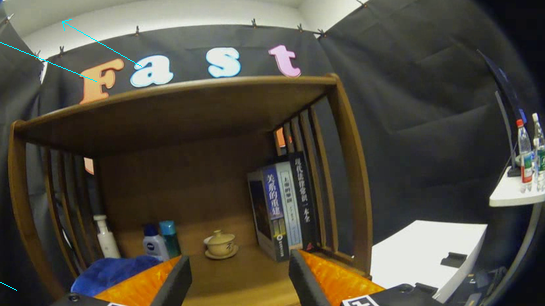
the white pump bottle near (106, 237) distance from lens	0.382 m
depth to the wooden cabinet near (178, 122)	0.404 m
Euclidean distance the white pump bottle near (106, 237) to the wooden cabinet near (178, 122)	0.389 m
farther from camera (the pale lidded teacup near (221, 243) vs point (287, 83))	the pale lidded teacup near (221, 243)
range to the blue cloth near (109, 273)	0.272 m
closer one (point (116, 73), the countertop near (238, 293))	the countertop near (238, 293)
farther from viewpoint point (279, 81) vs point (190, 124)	point (190, 124)
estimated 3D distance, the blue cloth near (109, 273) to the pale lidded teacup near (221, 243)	0.290 m
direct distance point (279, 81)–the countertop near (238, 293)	0.433 m
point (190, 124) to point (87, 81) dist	0.963 m
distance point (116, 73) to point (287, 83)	1.054 m
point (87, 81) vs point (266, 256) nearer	point (266, 256)
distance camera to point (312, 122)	0.461 m
